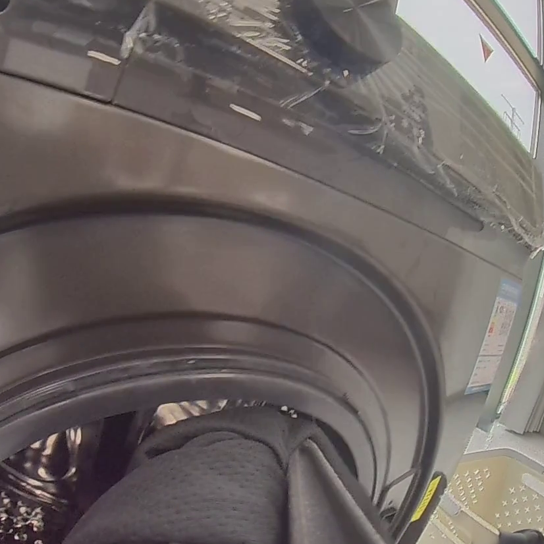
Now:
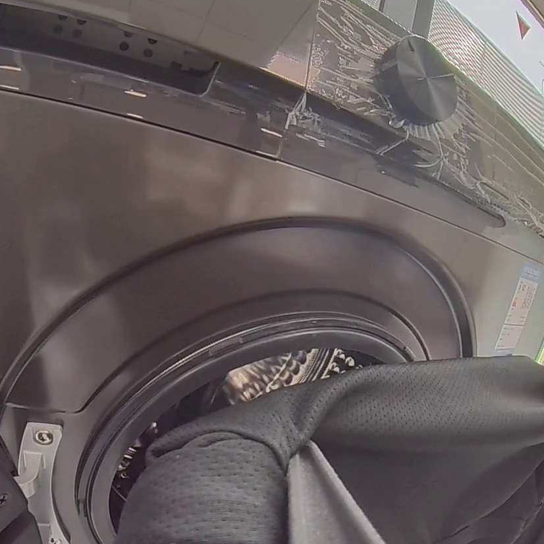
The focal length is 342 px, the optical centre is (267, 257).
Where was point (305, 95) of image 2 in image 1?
[152, 5]
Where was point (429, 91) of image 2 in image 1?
[361, 21]
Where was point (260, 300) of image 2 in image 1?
[104, 325]
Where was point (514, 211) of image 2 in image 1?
[487, 209]
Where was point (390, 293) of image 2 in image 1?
[319, 319]
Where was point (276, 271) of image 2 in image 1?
[126, 281]
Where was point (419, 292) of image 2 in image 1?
[363, 317]
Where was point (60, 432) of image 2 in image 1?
out of view
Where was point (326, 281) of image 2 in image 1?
[212, 299]
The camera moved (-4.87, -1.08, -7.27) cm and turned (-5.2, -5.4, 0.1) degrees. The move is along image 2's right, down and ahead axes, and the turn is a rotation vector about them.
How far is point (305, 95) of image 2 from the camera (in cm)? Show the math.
In image 1: (152, 5)
Lens distortion: too large to triangulate
Depth by eye ≈ 16.8 cm
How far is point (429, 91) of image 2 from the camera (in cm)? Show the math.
In image 1: (361, 21)
Lens distortion: too large to triangulate
Depth by eye ≈ 19.0 cm
